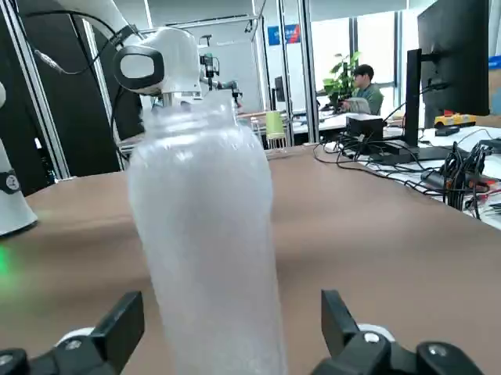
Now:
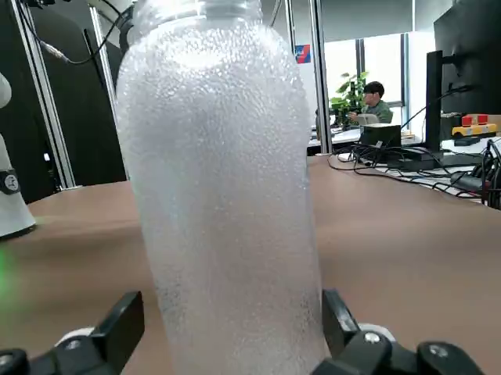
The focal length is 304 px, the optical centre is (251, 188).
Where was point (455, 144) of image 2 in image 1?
[436, 135]
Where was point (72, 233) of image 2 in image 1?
[72, 229]
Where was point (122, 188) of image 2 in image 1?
[117, 180]
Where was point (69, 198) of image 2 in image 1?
[65, 191]
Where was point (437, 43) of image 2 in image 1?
[419, 37]
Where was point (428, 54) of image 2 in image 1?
[408, 51]
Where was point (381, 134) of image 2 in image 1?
[365, 126]
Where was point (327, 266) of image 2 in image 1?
[300, 263]
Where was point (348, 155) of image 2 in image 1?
[334, 145]
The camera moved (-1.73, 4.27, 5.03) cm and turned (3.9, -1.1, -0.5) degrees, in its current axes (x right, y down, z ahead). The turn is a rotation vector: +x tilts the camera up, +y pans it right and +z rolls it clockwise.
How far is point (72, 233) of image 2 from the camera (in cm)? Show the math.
Match in image 1: (72, 229)
Lens distortion: small
Without the rotation = (72, 229) rotated by (-3.9, 1.1, 0.5) degrees = (77, 248)
Parallax in y = 248 - 233 = 15 px
Pixels from centre = 248 - 188 = 60 px
Depth = (focal length * move down - pixels from centre * move ahead) / parallax = (304 * 4.27 - 60 * 5.03) / 15 = (1298.08 - 301.8) / 15 = 996.28 / 15 = 66.4 cm
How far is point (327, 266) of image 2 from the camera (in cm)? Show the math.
Match in image 1: (300, 263)
Lens distortion: small
Without the rotation = (300, 263) rotated by (-3.9, 1.1, 0.5) degrees = (306, 286)
Parallax in x = 306 - 327 = -21 px
Pixels from centre = 306 - 251 = 55 px
Depth = (focal length * move right - pixels from centre * move ahead) / parallax = (304 * (-1.73) - 55 * 5.03) / (-21) = (-525.92 - 276.65) / (-21) = -802.57 / (-21) = 38.2 cm
